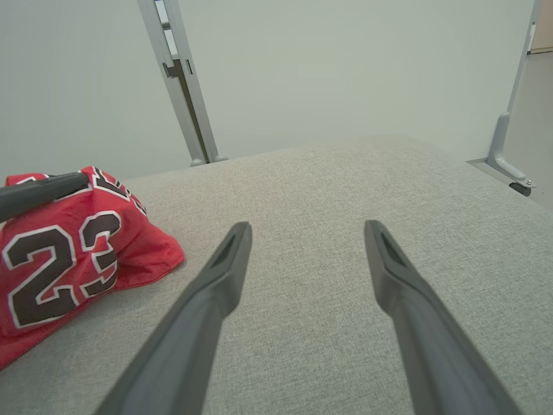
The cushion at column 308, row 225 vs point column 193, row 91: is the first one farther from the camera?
no

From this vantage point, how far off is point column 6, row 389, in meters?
0.206 m

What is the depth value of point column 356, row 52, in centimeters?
76.0 cm

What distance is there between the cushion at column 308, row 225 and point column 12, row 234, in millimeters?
234 mm

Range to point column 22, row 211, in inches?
7.5 in

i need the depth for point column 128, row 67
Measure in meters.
0.715 m

